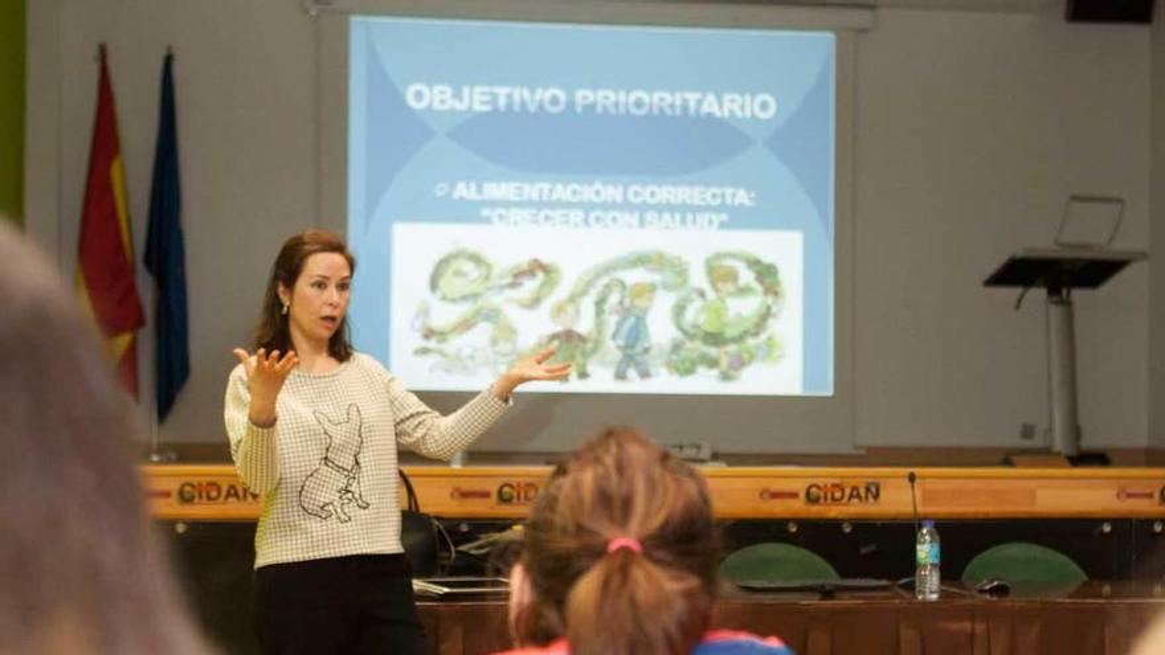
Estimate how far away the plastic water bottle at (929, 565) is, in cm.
419.5
